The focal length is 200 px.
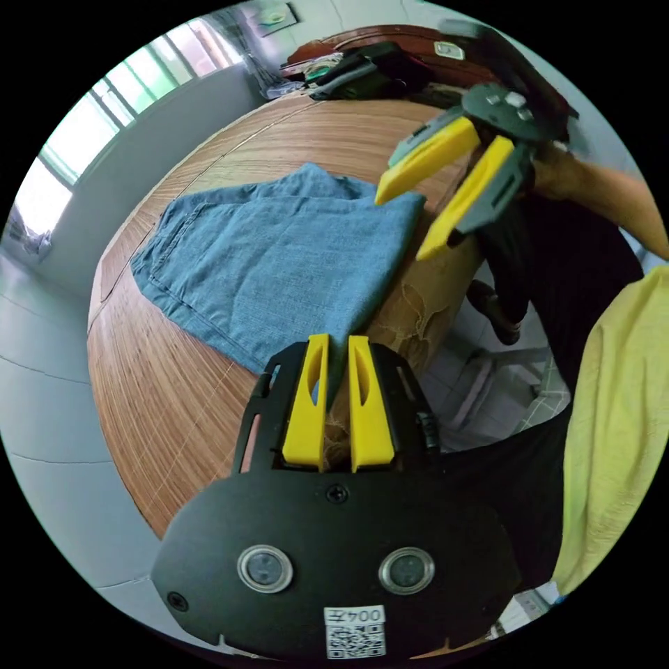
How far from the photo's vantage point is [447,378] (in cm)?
63.1

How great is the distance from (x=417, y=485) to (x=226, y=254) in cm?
30.3

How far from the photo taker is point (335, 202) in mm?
218

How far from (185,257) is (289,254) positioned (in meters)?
0.21

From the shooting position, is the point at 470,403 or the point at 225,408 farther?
the point at 470,403

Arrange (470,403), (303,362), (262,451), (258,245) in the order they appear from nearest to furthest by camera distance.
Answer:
1. (262,451)
2. (303,362)
3. (258,245)
4. (470,403)

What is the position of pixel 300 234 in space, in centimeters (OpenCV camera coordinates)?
(-4.6, -13.0, 21.9)

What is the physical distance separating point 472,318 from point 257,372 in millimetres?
789

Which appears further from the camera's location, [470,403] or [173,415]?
[470,403]

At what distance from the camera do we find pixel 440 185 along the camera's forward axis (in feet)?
0.70

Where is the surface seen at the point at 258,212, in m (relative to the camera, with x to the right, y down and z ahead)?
(-0.116, -0.190, 0.243)

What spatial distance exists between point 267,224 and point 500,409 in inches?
35.97

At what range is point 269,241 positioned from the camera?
226mm

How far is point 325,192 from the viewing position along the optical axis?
228 millimetres

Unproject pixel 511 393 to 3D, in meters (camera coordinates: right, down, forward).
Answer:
(0.694, 0.209, 0.587)

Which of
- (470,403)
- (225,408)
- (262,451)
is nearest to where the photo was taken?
(262,451)

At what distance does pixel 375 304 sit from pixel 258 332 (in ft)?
0.39

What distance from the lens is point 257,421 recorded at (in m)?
0.07

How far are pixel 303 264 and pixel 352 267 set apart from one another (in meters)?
0.06

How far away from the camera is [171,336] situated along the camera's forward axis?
0.776 feet

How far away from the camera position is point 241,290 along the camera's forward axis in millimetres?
213

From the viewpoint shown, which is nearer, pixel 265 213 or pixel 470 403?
pixel 265 213

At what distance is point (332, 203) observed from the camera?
0.22 m
